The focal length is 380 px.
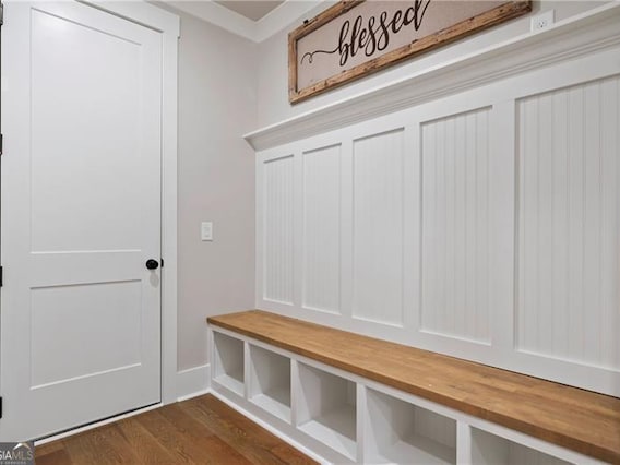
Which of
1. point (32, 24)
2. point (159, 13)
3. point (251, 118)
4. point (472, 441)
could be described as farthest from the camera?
point (251, 118)

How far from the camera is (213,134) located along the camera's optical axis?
2621 millimetres

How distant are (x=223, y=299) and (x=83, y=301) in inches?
33.2

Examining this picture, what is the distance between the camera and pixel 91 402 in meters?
2.10

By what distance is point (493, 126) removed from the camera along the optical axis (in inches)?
61.5

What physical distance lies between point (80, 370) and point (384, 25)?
7.97ft

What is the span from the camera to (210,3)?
2557 millimetres

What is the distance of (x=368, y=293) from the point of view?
2.06 m

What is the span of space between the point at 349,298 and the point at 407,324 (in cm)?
39

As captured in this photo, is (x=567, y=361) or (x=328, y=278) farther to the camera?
(x=328, y=278)

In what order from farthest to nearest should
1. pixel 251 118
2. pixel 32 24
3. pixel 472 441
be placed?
pixel 251 118
pixel 32 24
pixel 472 441

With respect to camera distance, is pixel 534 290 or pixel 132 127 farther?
pixel 132 127

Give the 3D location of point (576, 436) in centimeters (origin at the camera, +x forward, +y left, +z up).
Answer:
(104, -73, -55)

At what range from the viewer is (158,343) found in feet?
7.69

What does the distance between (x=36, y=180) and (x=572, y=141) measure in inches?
93.6

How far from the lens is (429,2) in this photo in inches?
70.7

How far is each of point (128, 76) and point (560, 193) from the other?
7.44 ft

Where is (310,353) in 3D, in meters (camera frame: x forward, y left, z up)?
(1.78, 0.00, -0.56)

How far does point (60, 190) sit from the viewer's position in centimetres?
200

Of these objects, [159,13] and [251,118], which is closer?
[159,13]

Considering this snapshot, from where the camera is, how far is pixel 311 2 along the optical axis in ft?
7.92

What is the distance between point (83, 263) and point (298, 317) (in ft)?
4.13

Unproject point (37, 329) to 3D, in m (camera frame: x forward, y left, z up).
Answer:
(1.94, 1.36, -0.48)
